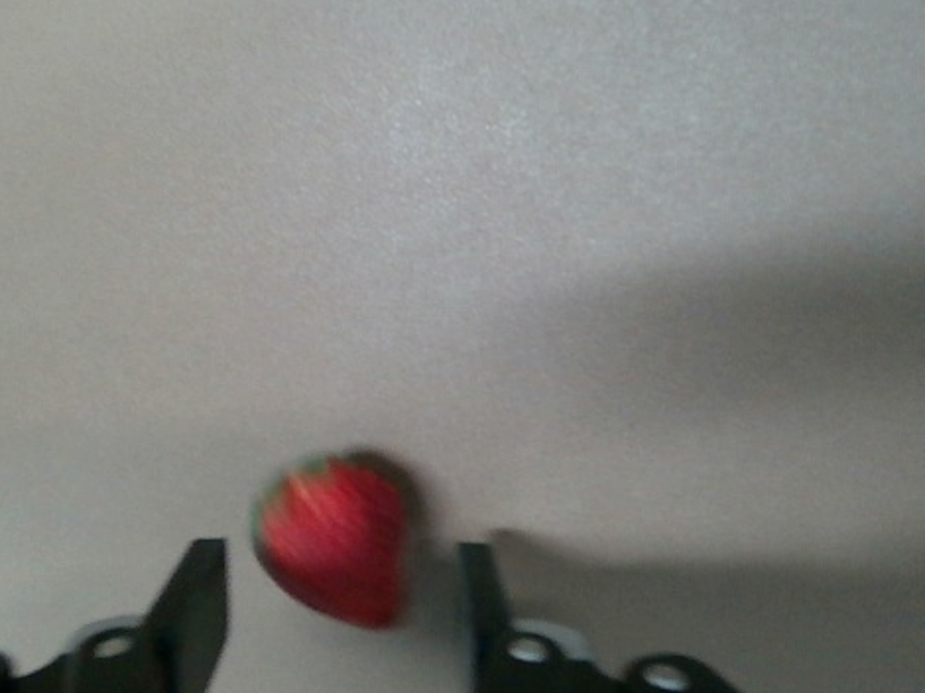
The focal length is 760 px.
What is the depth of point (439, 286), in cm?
15.5
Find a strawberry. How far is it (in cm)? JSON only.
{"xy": [331, 520], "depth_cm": 14.9}
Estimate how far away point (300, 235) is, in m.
0.17
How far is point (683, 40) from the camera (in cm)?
13.1
